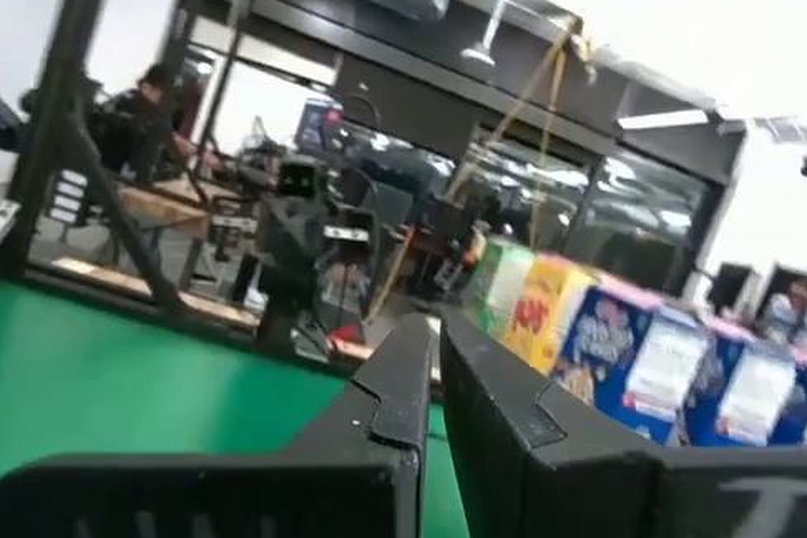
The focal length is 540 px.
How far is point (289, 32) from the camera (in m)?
3.742
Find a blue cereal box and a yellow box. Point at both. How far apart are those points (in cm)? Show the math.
Blue cereal box: at (635, 346), depth ≈ 29.9 cm
Yellow box: at (557, 284), depth ≈ 42.9 cm
Gap in the image plane ≈ 2.7 cm
Depth gap = 42.9 - 29.9 = 13.0 cm
Distance = √(gap in the image plane² + depth gap²) = √(2.7² + 13.0²) = 13.3 cm
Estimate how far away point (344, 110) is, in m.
3.839
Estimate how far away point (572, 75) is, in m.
3.959
